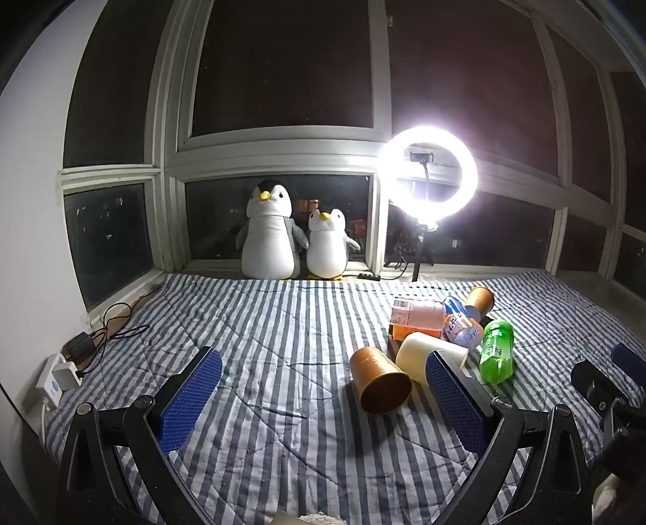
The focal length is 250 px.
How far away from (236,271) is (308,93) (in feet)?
1.985

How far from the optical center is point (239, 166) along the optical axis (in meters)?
0.675

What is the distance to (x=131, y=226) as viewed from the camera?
608 millimetres

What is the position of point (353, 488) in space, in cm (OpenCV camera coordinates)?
(3.0, 22.4, 18.8)

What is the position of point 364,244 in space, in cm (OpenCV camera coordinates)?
(13.4, -10.4, 82.4)

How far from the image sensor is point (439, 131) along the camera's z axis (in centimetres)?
47.2

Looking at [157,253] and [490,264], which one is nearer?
[157,253]

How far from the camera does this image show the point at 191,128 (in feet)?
2.084

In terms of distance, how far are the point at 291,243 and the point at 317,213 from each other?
0.371ft

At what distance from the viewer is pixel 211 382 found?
101 mm

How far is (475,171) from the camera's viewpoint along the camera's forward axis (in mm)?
503

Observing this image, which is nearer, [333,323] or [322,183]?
[333,323]

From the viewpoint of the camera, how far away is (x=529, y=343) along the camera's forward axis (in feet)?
1.289

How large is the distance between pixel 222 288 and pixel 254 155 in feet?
1.314

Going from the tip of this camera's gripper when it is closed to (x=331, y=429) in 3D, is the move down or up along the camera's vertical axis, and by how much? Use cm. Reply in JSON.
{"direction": "down", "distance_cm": 15.9}

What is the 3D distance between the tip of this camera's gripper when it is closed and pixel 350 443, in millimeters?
206

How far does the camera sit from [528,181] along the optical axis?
25.80 inches

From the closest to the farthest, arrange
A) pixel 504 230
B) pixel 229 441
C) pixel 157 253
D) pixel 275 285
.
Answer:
pixel 229 441 < pixel 275 285 < pixel 157 253 < pixel 504 230

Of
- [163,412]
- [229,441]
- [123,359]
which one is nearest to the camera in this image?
[163,412]

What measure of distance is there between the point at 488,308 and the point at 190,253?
37.86 inches

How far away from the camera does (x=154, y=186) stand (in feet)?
2.130

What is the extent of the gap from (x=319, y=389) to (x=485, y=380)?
0.276 metres

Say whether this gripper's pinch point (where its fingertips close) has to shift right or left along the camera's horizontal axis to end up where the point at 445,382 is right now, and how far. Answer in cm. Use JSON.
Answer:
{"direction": "right", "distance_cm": 5.3}

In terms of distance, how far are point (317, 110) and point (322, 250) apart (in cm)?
43.2

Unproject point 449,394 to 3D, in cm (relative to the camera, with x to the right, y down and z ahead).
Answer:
(5.3, 5.0, 8.7)

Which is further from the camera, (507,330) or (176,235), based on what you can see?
(176,235)

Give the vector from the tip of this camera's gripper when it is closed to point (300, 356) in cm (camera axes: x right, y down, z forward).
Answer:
(-4.0, 10.4, 27.5)
